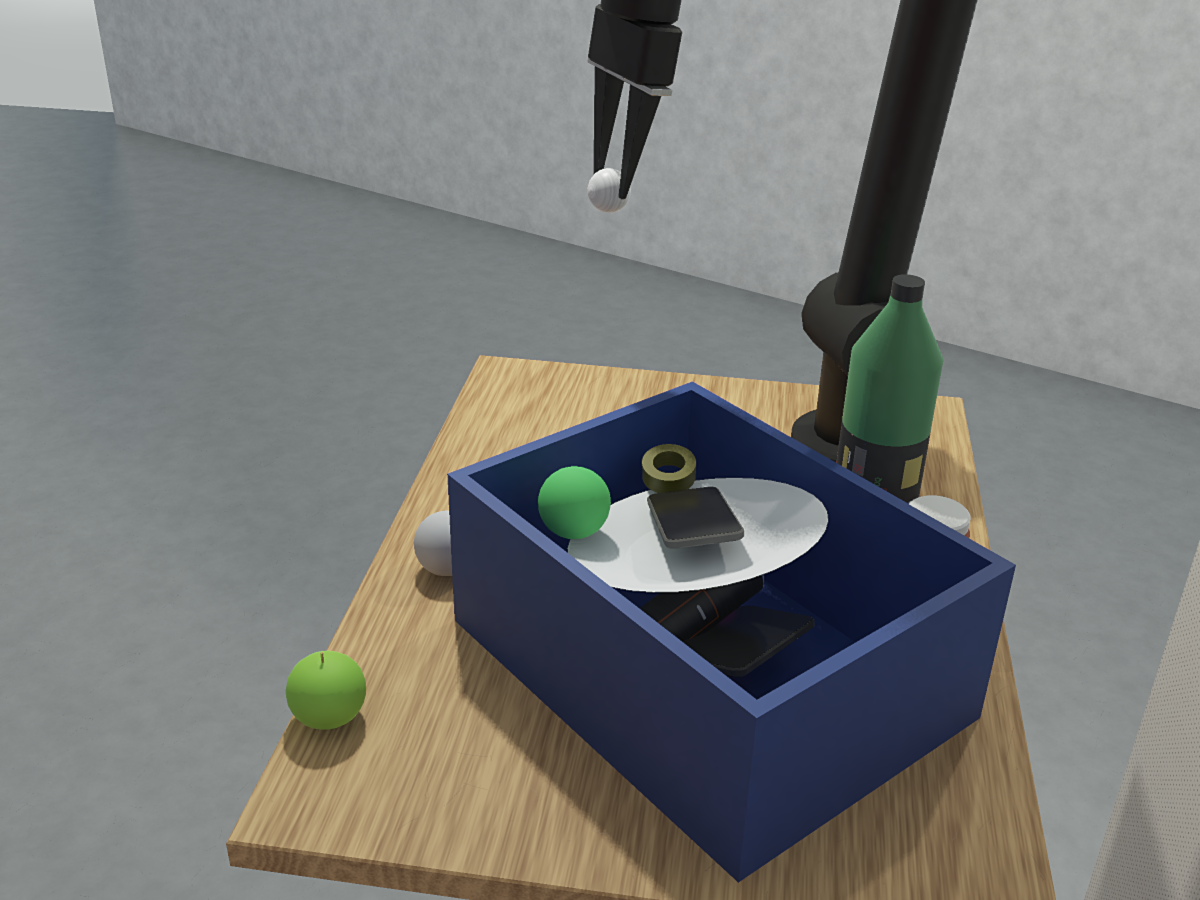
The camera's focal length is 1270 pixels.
The distance between the lens and the ball at [574, 502] is 1.137 m.
The vector from the plate at [657, 567] to the phone at [694, 517] has a length of 0.058 m.
In camera coordinates, the plate at [657, 567] has a depth of 1.130 m.
The camera is separated from the phone at [694, 517] by 1.149 m.
